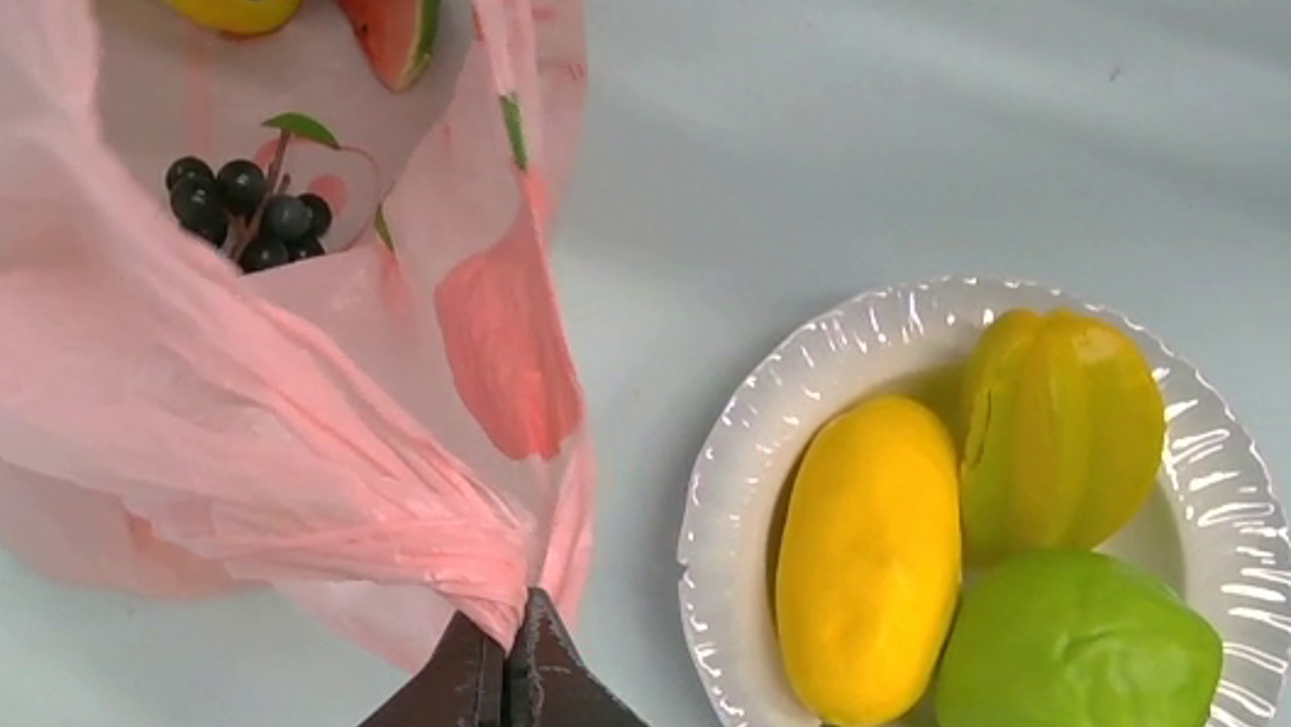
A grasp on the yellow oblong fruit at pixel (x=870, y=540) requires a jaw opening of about 5.6cm.
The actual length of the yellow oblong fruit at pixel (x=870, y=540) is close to 10.8cm.
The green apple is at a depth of 26.5cm.
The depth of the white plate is 32.3cm.
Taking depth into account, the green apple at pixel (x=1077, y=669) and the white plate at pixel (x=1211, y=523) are 10.7cm apart.
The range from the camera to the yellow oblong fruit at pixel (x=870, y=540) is 29.7cm.
